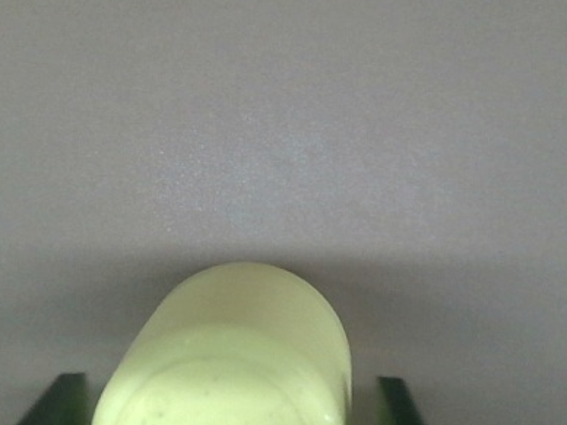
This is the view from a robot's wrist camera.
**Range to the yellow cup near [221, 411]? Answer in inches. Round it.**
5 inches

